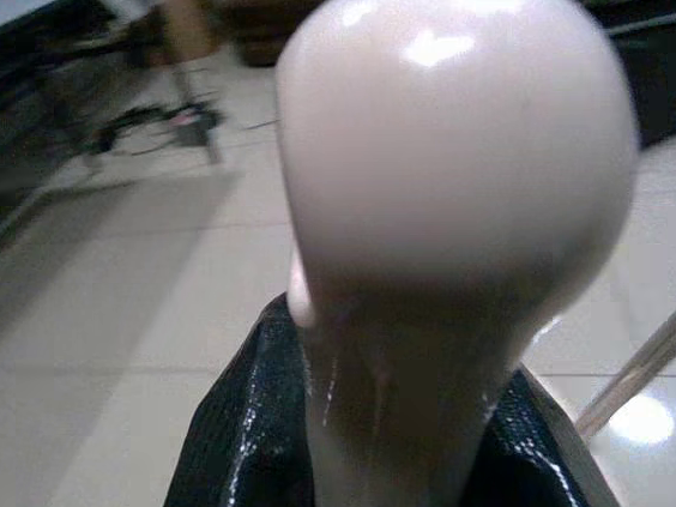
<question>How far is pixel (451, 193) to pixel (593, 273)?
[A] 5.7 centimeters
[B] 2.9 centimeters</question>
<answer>[B]</answer>
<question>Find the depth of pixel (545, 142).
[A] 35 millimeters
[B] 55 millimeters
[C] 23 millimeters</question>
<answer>[B]</answer>
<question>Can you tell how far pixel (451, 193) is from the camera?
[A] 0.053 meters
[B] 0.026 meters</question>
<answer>[A]</answer>
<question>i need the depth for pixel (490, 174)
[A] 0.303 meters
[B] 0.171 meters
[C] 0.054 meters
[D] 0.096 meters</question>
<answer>[C]</answer>
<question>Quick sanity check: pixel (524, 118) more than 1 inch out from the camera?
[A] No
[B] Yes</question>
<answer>[B]</answer>
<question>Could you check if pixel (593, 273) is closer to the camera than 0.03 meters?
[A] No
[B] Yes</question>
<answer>[A]</answer>
